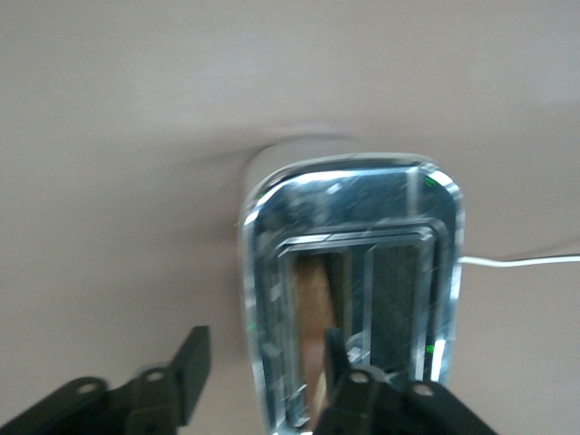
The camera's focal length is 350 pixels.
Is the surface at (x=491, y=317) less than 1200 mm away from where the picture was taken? yes
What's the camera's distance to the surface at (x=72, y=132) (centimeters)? around 36 cm
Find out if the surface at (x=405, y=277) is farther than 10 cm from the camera yes
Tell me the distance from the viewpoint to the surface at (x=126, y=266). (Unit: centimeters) around 41 cm
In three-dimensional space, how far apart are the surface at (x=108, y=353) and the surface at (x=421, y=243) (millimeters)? around 407 mm
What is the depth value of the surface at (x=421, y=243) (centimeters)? around 24 cm
